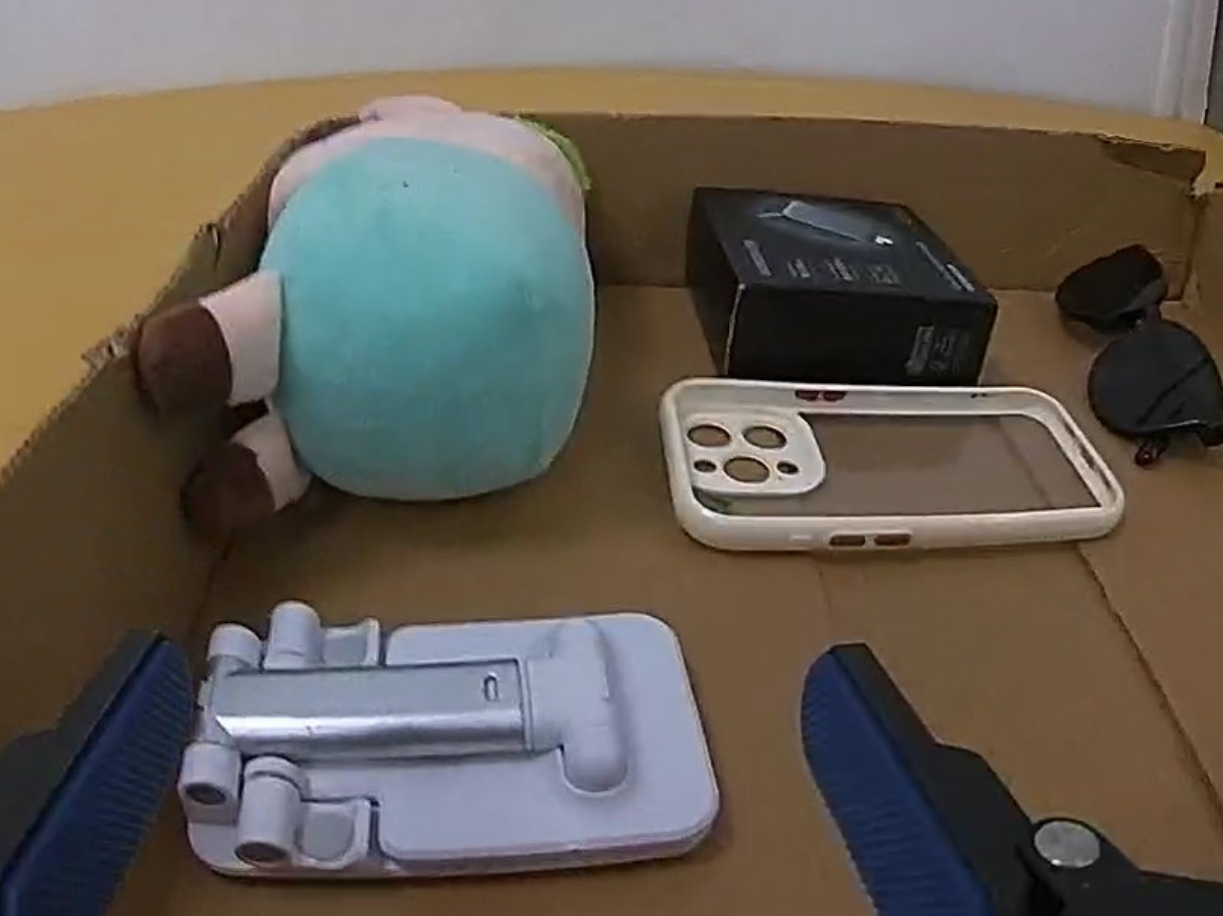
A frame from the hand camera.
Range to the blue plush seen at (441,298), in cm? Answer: 22.1 cm
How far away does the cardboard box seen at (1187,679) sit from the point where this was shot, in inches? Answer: 7.5 in
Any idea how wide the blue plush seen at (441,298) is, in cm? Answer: 8.1 cm
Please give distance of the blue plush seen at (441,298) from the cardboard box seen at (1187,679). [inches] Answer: 8.9 in
